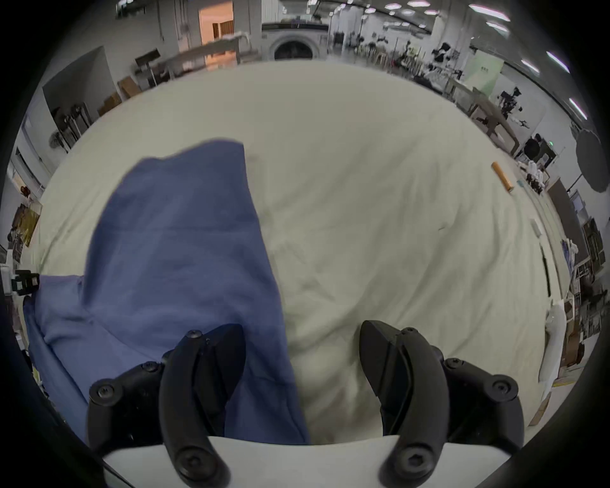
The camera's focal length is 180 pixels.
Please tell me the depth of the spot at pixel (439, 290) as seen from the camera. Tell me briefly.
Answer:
Somewhere near 4.2 in.
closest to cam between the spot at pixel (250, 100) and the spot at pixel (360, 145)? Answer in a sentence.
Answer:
That would be the spot at pixel (360, 145).
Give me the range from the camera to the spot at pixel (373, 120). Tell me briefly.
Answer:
7.8 in or so.
